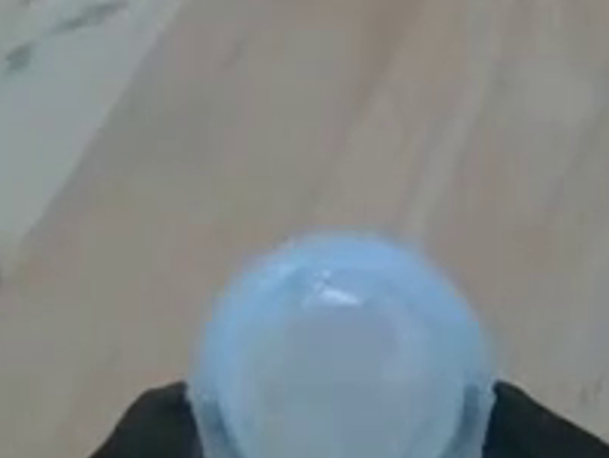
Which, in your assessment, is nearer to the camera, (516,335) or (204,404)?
(204,404)

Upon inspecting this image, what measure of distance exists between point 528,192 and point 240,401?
136 mm

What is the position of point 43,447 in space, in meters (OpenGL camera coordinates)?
(-0.050, -0.042, -0.185)

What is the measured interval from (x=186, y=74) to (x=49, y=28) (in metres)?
0.031

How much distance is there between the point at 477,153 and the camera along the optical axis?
0.223 m

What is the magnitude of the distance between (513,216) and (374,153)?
0.034m

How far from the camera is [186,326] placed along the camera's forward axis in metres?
0.198

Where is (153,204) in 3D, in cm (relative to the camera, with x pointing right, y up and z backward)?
(-3.2, 0.5, -20.4)

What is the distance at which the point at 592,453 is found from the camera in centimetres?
8.7

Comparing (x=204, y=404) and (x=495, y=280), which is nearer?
(x=204, y=404)

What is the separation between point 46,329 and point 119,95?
0.053 metres

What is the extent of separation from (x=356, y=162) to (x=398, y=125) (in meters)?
0.014

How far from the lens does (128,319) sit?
0.196 m

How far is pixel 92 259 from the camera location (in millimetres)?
198

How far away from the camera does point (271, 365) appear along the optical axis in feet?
0.339

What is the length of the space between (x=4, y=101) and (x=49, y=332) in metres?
0.050

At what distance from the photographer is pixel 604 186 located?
0.228m

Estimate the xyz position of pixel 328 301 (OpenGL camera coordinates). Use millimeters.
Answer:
(2, -8, -105)

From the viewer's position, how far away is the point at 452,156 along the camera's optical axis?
0.727 feet

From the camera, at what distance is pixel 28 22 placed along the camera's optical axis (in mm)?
210
